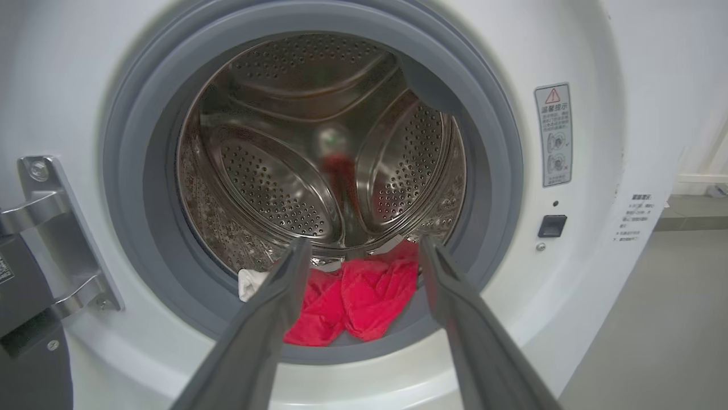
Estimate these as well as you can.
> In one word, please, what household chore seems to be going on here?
Laundry
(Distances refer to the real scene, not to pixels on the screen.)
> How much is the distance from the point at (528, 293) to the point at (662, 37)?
22.0 cm
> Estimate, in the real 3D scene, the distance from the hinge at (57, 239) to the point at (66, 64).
11.8 cm
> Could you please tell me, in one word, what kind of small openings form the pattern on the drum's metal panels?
Holes
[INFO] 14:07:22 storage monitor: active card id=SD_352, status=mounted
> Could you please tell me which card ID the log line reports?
The log line reports the card ID SD_352.
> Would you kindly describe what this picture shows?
A gripper is positioned in front of an open front-loading washing machine with red fabric and a bit of white material at the bottom of its opening.
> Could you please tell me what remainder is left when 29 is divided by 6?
The remainder is 5 when 29 is divided by 6.
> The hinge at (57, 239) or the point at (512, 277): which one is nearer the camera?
The hinge at (57, 239)
